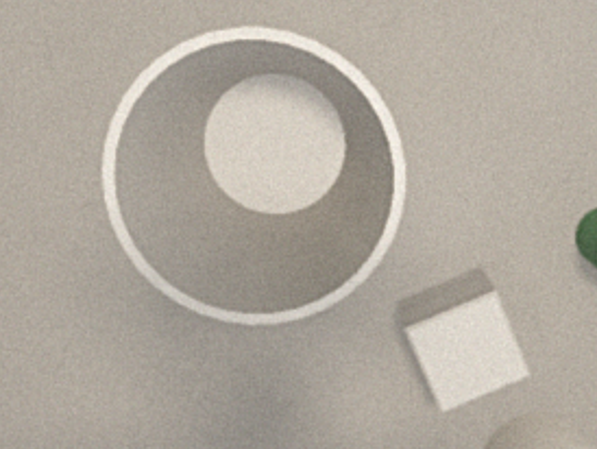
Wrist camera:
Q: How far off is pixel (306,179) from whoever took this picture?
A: Approximately 32.3 cm.
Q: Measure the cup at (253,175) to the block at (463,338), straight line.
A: Approximately 9.8 cm.
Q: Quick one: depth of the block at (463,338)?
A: Approximately 30.1 cm.
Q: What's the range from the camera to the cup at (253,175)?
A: Approximately 32.4 cm.
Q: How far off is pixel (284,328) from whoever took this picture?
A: Approximately 34.0 cm.
